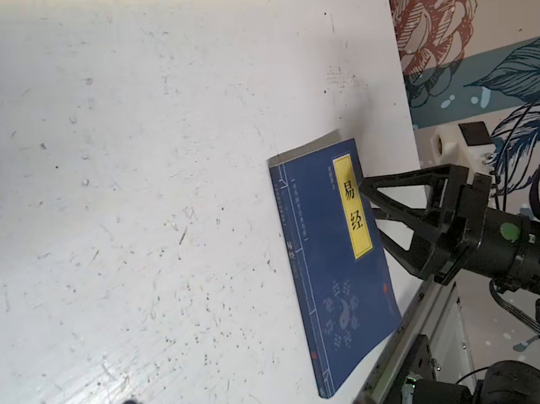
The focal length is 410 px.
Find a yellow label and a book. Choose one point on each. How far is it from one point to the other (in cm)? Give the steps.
Yellow label: pixel (346, 180), depth ≈ 38.7 cm
Book: pixel (350, 312), depth ≈ 37.0 cm
Gap in the image plane ≈ 11.3 cm
Depth gap = 38.7 - 37.0 = 1.7 cm
Straight-line distance = √(gap in the image plane² + depth gap²) = √(11.3² + 1.7²) = 11.4 cm
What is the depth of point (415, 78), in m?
0.671
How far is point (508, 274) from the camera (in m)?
0.336
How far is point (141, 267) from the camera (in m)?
0.218
